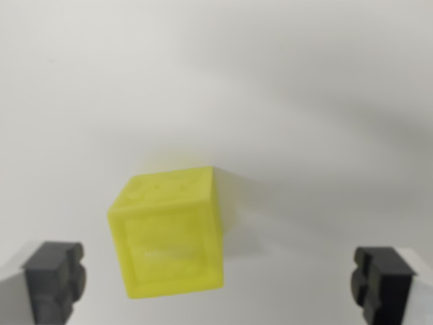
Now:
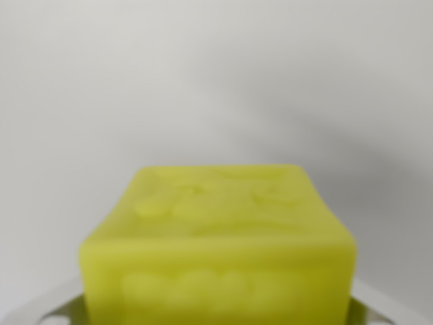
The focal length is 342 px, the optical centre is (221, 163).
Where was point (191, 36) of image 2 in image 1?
[125, 97]
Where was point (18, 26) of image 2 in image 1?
out of view
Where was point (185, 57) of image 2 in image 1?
[121, 122]
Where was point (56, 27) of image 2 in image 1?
out of view
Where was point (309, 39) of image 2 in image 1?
[265, 81]
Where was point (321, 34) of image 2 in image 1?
[279, 73]
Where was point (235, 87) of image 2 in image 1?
[187, 146]
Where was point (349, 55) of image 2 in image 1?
[316, 92]
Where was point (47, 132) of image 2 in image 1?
out of view
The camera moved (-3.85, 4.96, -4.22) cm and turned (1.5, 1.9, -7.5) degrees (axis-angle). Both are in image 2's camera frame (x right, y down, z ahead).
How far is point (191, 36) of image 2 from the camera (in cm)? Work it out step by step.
Match in image 1: (125, 97)
Lens distortion: small
With the camera's turn undone = (125, 97) rotated by (-1.5, -1.9, 7.5) degrees = (122, 93)
Shift in x = 122 - 191 = -69 px
Pixels from centre = 122 - 221 = -99 px
Depth = (focal length * move right - pixels from centre * move ahead) / shift = (342 * (-3.85) - (-99) * (-4.22)) / (-69) = (-1316.7 - 417.78) / (-69) = -1734.48 / (-69) = 25.1 cm
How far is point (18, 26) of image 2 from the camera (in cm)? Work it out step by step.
Match in image 1: out of view, so can't triangulate
Depth ≈ 24.6 cm
